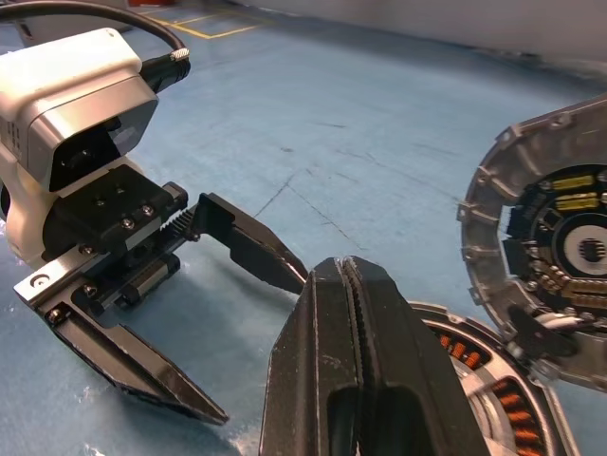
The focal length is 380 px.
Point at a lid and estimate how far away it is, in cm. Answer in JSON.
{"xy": [532, 214], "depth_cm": 12.1}
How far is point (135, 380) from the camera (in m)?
0.14
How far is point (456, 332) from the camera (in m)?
0.14
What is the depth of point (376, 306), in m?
0.07
